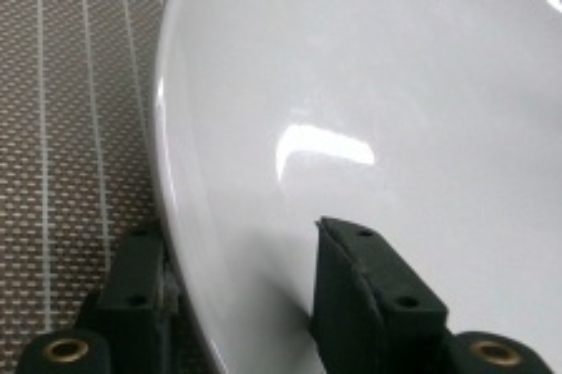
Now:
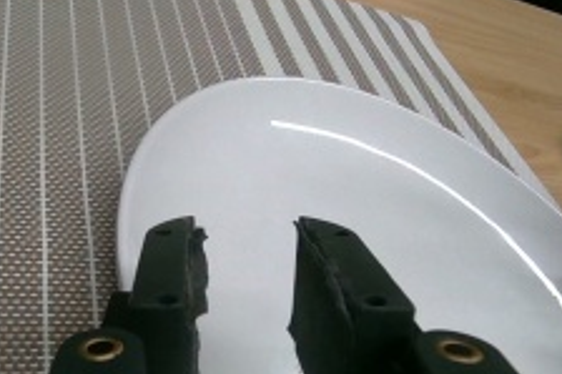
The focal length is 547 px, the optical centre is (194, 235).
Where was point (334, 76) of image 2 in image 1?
out of view
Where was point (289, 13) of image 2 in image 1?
out of view
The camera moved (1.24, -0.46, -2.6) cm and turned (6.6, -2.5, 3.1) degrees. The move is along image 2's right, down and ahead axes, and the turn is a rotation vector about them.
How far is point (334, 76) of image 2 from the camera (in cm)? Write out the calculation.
In image 1: out of view, so can't triangulate
Depth by eye ≈ 27.8 cm
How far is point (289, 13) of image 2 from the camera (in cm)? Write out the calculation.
In image 1: out of view, so can't triangulate
Depth by eye ≈ 30.7 cm
